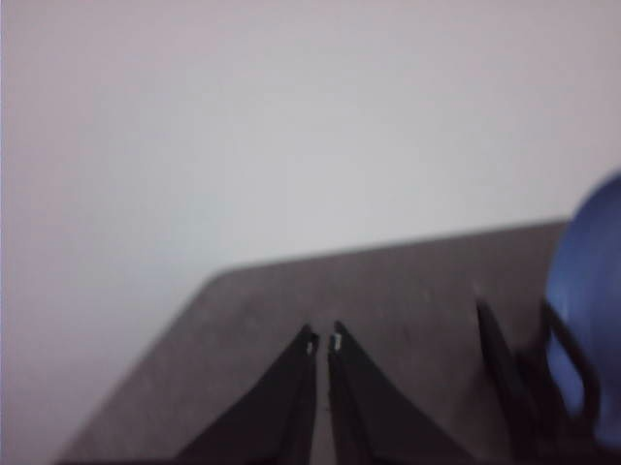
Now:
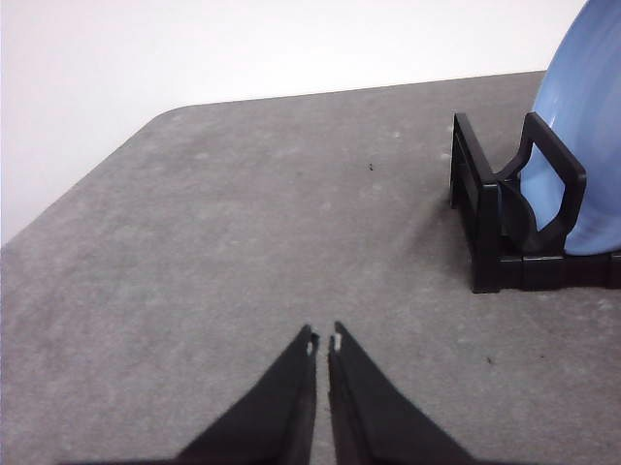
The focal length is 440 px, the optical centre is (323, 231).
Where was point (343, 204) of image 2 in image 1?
hidden
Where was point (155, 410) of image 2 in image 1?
out of view
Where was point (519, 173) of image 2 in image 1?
[544, 345]
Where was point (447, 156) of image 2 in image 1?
[476, 321]
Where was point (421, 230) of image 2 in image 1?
[460, 406]
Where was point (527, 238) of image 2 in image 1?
[559, 423]
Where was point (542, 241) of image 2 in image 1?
[573, 429]
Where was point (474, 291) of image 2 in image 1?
out of view
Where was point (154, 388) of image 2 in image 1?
out of view
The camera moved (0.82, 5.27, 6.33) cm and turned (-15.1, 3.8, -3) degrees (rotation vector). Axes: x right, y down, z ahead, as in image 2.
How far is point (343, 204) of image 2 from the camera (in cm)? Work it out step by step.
Match in image 1: hidden, so can't triangulate
Depth ≈ 40.5 cm
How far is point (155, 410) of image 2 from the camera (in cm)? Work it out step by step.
Match in image 1: out of view, so can't triangulate
Depth ≈ 24.6 cm
